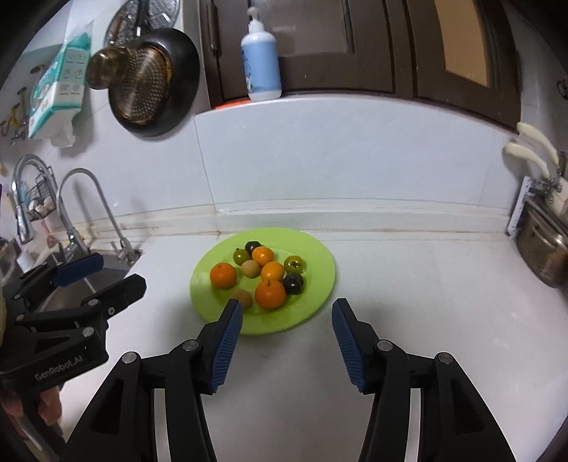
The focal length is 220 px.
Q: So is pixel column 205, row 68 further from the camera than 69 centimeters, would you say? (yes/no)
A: No.
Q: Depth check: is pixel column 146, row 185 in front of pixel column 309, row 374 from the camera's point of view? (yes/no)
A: No.
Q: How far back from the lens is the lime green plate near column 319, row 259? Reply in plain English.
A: Its depth is about 32.9 centimeters.
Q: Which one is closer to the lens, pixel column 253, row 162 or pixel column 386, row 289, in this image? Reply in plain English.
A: Pixel column 386, row 289 is closest.
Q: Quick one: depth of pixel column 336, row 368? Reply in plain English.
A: I'd say 20.7 centimeters.
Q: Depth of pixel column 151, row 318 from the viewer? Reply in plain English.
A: It's roughly 27.6 centimeters from the lens.
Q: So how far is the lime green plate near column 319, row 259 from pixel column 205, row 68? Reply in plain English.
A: Approximately 42.5 centimeters.
